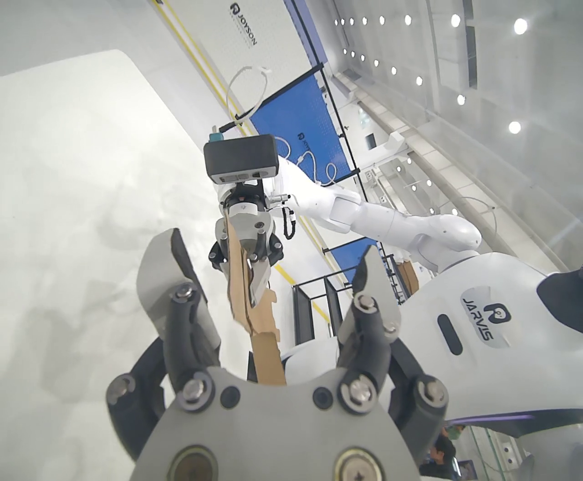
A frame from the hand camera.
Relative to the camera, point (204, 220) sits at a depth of 1.7ft.
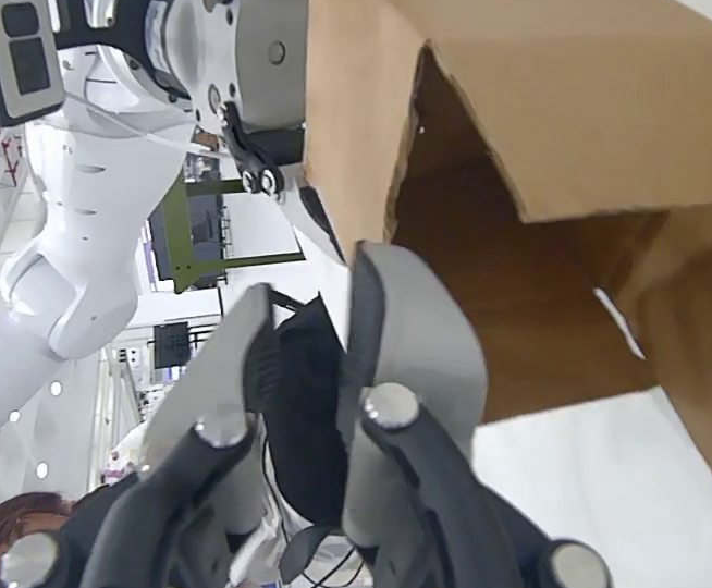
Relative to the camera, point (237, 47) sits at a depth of 0.6ft.
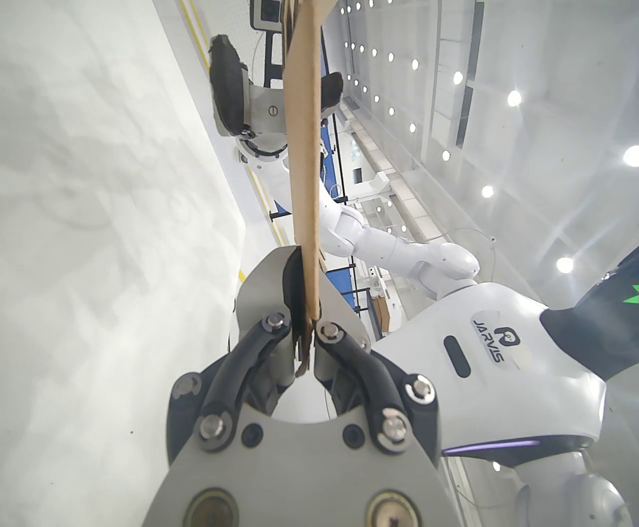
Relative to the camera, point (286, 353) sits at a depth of 0.3ft.
